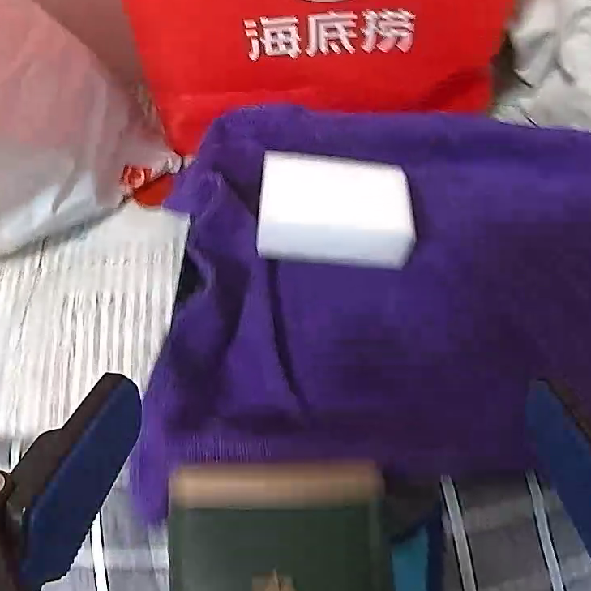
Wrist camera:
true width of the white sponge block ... 8cm.
